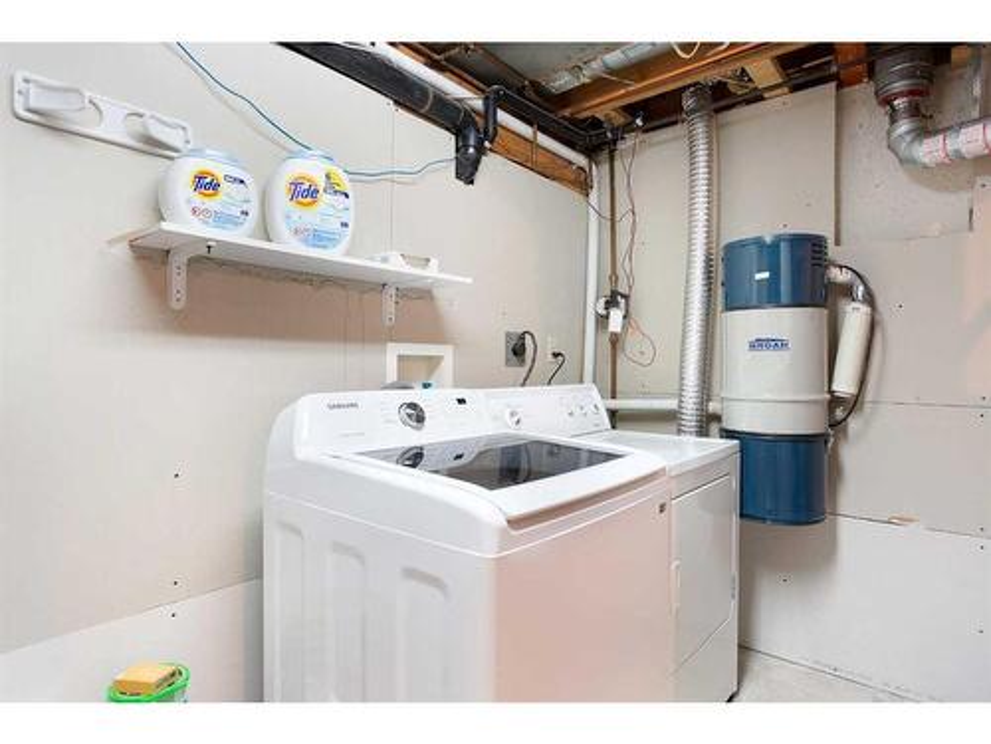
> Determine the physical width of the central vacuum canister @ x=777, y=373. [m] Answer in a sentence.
The physical width of the central vacuum canister @ x=777, y=373 comes out to 0.3 metres.
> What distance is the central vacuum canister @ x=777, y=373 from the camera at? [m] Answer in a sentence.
From the viewpoint of this photo, the central vacuum canister @ x=777, y=373 is 2.0 metres away.
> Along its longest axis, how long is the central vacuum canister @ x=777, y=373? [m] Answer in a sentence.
From one end to the other, the central vacuum canister @ x=777, y=373 is roughly 0.9 metres.
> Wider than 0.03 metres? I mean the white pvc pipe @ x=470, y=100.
yes
